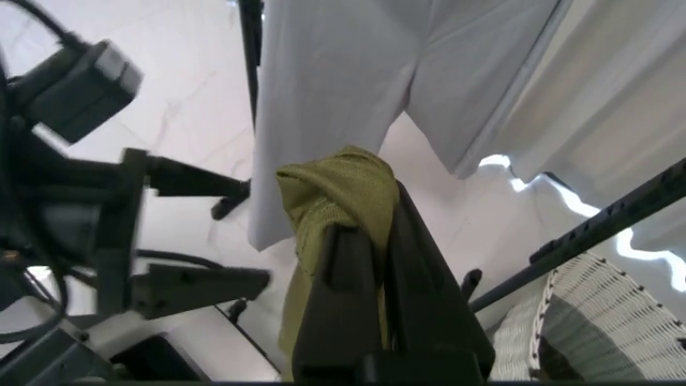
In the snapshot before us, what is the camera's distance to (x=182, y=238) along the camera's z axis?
1006 mm

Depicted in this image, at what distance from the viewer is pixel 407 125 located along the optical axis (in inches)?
53.51

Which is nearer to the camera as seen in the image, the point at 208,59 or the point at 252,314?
the point at 252,314

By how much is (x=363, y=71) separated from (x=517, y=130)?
897 mm

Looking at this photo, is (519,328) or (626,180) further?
(626,180)

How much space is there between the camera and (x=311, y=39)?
0.44m

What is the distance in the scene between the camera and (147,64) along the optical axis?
4.500ft

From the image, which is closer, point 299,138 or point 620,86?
point 299,138

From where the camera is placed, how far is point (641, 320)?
614 millimetres

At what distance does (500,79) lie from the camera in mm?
573

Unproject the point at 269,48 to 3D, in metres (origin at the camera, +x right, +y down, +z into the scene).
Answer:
(-0.088, -0.185, 0.448)

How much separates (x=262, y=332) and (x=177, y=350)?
298mm

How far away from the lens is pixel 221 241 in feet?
3.34

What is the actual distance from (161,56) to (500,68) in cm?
135.3

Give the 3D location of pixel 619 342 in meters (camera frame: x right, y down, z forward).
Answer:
(0.553, 0.296, 0.665)

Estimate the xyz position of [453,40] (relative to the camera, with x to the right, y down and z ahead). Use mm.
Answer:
(170, -221, 501)

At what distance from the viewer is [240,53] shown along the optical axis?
148.5 cm

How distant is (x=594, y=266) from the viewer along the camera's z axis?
2.125 ft

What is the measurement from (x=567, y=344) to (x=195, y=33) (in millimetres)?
1720

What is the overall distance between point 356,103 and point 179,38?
1.30 metres

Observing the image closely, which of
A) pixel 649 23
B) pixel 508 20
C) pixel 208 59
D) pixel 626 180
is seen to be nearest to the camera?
pixel 508 20

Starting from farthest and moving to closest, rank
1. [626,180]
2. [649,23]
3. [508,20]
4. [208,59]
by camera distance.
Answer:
[208,59] > [626,180] > [649,23] > [508,20]

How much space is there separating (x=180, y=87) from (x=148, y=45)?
298 millimetres
